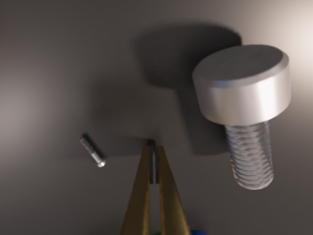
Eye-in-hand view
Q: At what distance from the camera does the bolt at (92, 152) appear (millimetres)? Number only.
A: 144
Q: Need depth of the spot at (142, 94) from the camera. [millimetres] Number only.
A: 134
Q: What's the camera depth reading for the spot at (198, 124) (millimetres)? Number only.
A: 146
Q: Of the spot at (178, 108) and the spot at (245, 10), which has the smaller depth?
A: spot at (245, 10)
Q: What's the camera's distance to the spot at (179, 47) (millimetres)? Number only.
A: 125
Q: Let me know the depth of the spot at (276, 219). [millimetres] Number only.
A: 193
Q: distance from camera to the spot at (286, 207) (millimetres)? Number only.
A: 188
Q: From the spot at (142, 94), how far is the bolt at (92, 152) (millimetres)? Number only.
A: 41
